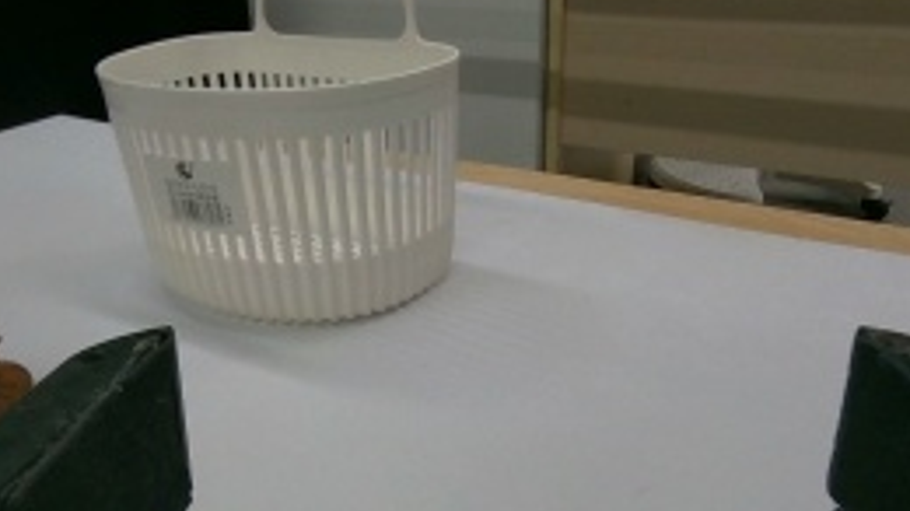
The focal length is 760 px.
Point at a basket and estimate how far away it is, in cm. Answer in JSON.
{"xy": [285, 131], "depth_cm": 27.7}
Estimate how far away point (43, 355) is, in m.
0.309
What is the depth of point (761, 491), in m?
0.227
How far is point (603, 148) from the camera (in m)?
1.506
